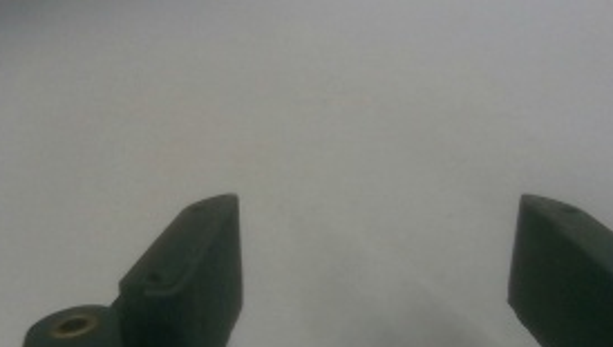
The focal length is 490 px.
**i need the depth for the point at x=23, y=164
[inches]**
Roughly 7.9 inches.

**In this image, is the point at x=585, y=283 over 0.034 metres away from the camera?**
yes

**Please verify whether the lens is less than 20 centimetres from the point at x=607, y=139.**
yes

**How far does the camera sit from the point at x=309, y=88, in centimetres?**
Estimated at 20.2 centimetres.

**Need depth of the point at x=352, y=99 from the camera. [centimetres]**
Roughly 19.3 centimetres from the viewpoint.

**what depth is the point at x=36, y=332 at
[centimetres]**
I'd say 6.5 centimetres.

